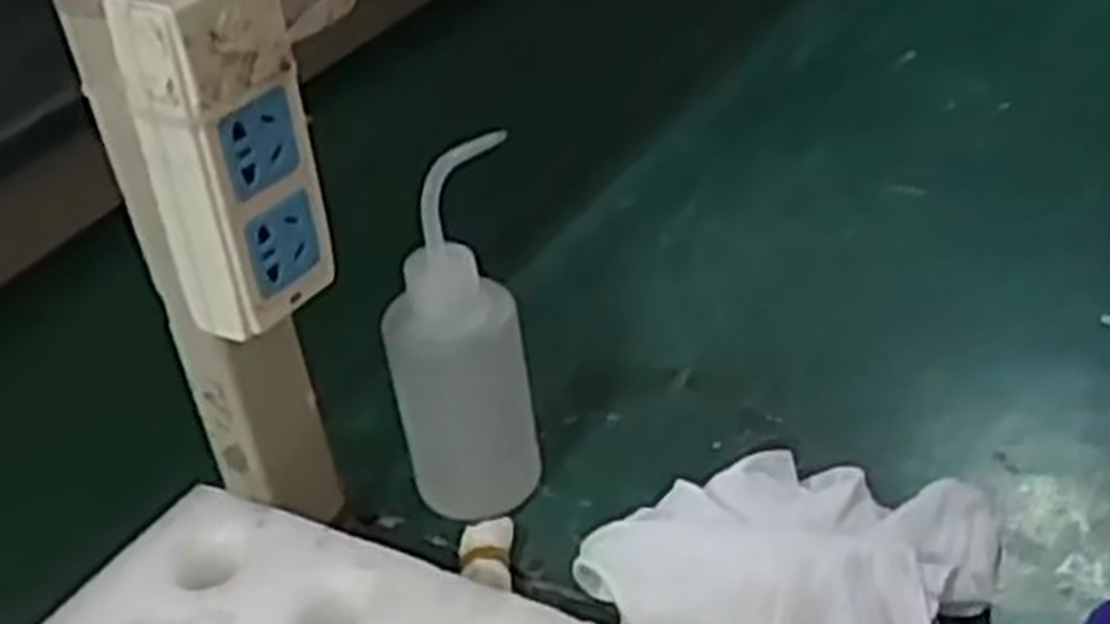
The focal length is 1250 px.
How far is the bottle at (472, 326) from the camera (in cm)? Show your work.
Opposite edges: (437, 157), (474, 522)
Physical span ≈ 16.9 cm
Span in the image = sqrt((474 - 437)^2 + (522 - 157)^2) = 367 px
Depth = focal length * physical span / span in the image = 1250 * 16.9 / 367 = 57.6 cm
